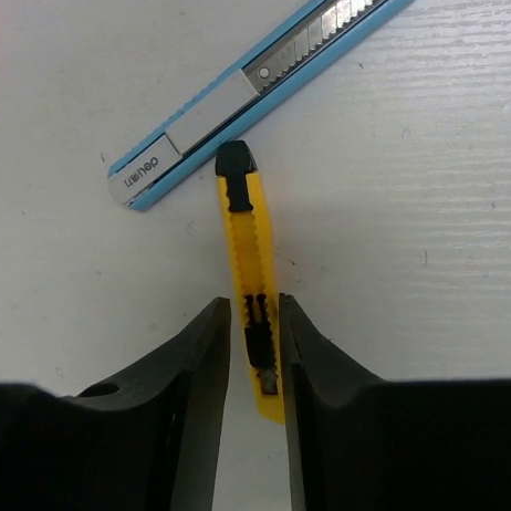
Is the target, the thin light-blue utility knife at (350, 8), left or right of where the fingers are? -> right
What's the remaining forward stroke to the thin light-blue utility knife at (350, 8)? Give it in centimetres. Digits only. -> 5.5
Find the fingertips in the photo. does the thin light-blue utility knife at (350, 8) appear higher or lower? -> higher
